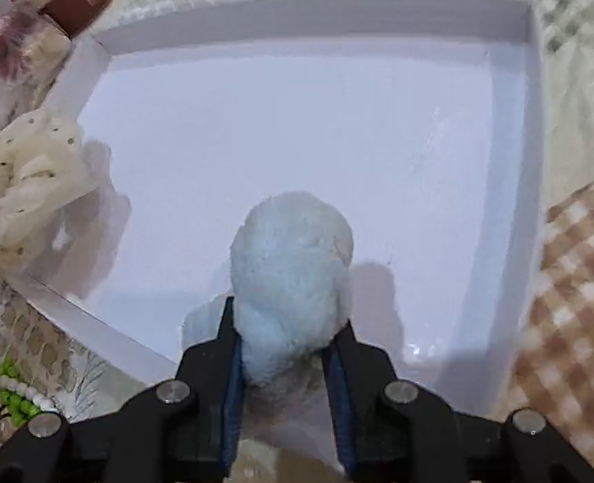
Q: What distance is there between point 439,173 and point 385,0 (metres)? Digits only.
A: 0.095
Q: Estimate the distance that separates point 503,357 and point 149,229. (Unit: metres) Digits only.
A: 0.191
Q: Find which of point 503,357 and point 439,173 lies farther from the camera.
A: point 439,173
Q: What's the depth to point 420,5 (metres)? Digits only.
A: 0.181
